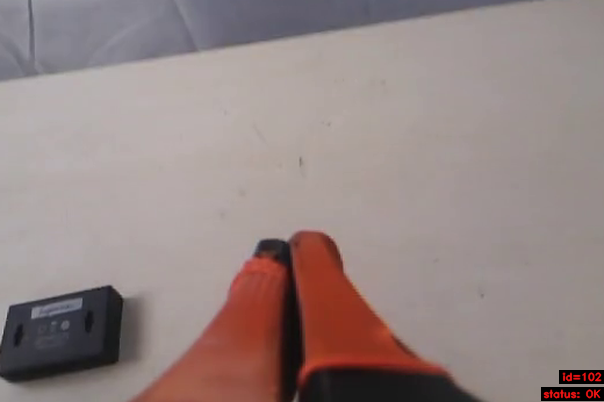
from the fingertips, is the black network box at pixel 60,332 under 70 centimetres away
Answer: yes
